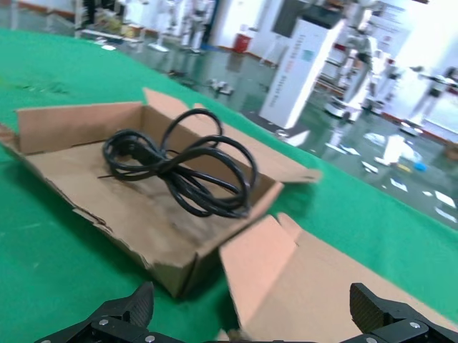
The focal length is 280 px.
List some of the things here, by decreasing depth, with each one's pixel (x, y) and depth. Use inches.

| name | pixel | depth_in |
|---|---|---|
| white plastic bag | [378, 139] | 185.2 |
| white plastic bag | [408, 153] | 181.0 |
| blue plastic object | [420, 166] | 162.8 |
| white paper sheet | [446, 199] | 129.6 |
| white rectangular pedestal | [311, 43] | 85.6 |
| black coiled cable | [131, 155] | 14.3 |
| open cardboard box | [63, 145] | 13.5 |
| open cardboard box | [286, 284] | 9.4 |

